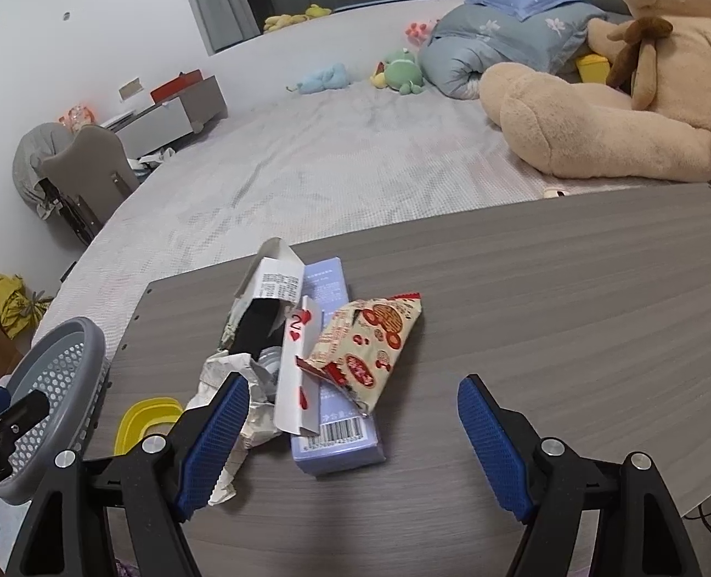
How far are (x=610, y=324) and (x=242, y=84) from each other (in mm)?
1832

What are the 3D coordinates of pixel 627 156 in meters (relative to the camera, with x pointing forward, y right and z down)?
(0.410, 0.476, -0.231)

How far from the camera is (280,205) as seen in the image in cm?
62.8

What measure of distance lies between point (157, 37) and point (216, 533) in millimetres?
2055

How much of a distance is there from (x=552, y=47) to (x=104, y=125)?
2.16m

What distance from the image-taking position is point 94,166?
103.9cm

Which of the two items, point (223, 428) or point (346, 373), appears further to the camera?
point (346, 373)

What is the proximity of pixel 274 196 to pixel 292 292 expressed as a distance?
1.688 feet

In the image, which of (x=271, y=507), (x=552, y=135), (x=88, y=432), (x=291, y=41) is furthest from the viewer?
(x=291, y=41)

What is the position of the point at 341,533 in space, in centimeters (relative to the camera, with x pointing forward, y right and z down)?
(14.4, -0.7, 13.0)

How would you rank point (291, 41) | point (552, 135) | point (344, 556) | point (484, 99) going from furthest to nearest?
1. point (291, 41)
2. point (484, 99)
3. point (552, 135)
4. point (344, 556)

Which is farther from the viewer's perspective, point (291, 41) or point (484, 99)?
point (291, 41)

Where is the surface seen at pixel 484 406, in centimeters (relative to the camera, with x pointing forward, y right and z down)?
(9.1, 3.9, 3.5)

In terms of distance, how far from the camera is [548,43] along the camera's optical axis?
0.65 meters

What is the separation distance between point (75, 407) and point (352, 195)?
20.85 inches

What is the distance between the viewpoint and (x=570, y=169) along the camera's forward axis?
18.04 inches

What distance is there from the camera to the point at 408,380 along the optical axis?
0.20 metres

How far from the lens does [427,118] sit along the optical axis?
82.7cm

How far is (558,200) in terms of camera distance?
294 mm

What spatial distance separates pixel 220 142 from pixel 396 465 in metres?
1.32

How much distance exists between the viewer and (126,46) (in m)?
1.17

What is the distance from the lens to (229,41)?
134.4 cm

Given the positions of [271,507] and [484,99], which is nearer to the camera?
[271,507]
